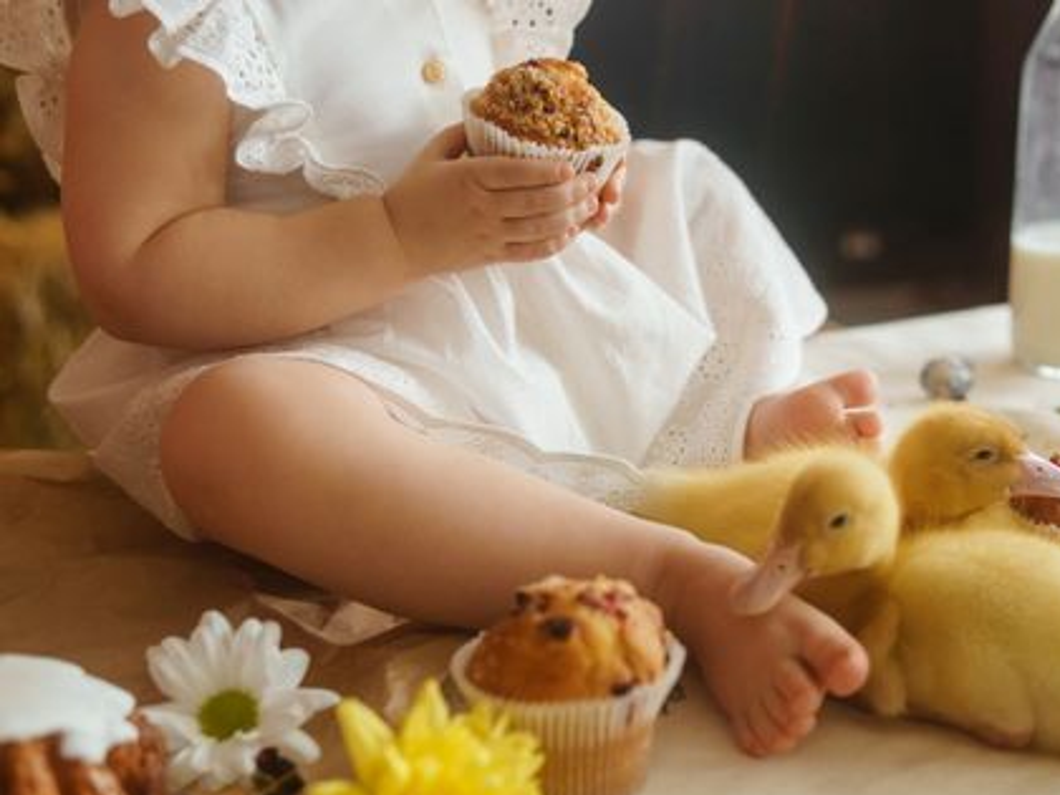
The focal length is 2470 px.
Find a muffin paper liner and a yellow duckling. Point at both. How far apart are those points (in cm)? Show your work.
Muffin paper liner: pixel (584, 735), depth ≈ 73.7 cm
Yellow duckling: pixel (1015, 614), depth ≈ 76.9 cm
Offset across the image ≈ 13.8 cm
Depth offset = 76.9 - 73.7 = 3.2 cm
Total distance = √(offset across the image² + depth offset²) = √(13.8² + 3.2²) = 14.2 cm
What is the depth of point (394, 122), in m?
0.96
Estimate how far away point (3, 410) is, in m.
1.24
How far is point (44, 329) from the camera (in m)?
1.24
